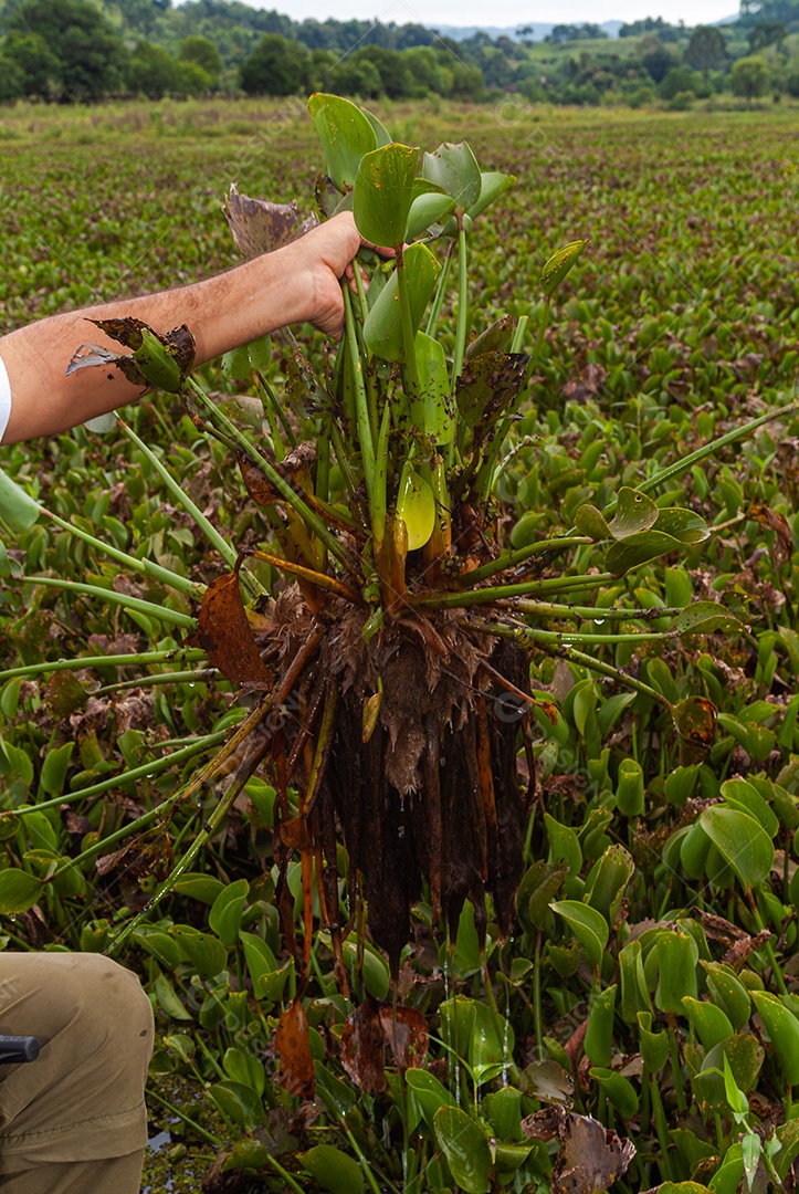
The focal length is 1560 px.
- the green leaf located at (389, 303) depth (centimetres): 119.2
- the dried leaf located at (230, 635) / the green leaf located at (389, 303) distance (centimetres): 28.3
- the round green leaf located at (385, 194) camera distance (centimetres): 112.6
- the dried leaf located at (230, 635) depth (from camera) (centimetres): 121.6
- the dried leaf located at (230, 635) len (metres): 0.083
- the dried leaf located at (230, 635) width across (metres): 0.047
